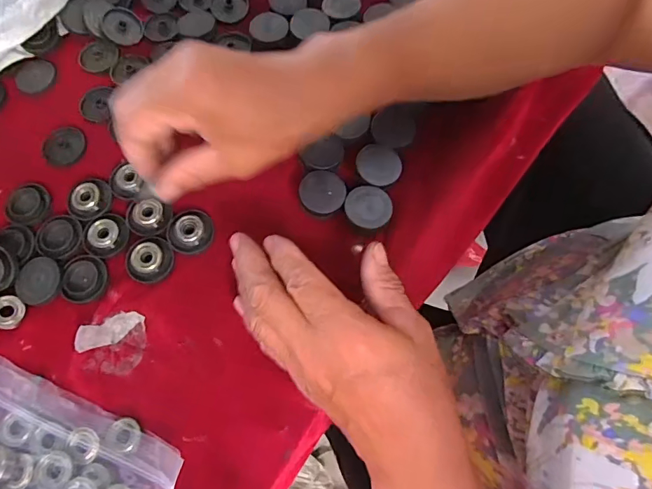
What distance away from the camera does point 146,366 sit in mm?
273

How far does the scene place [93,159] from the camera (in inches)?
12.79

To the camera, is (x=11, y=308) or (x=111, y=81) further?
(x=111, y=81)

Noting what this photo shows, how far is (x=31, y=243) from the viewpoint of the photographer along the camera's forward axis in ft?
0.96

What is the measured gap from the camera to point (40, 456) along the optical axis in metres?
0.24

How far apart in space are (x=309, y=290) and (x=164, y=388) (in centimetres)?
12.1

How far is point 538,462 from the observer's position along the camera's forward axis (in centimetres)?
25.7

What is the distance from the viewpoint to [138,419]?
0.849ft

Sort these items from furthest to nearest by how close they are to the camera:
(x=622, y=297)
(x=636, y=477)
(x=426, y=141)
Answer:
1. (x=426, y=141)
2. (x=622, y=297)
3. (x=636, y=477)

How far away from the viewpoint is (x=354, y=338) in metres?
0.22

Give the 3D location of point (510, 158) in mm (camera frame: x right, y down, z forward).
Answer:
(171, -80, 422)

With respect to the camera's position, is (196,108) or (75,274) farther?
(75,274)

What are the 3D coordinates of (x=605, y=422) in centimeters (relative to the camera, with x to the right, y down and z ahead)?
(13.6, 8.7, 22.6)

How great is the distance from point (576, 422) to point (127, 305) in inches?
10.82

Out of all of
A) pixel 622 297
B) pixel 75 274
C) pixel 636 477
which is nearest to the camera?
pixel 636 477

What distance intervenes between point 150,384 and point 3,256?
13.8 cm

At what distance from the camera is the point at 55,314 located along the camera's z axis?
11.10 inches

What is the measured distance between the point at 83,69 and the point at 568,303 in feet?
1.35

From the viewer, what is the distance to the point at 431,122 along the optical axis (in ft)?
1.07

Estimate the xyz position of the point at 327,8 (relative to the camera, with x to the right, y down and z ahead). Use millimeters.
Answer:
(0, -200, 368)

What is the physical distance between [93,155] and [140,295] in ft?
0.41

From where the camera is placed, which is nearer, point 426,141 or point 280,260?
point 280,260

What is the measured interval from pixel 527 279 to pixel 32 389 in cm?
38.2
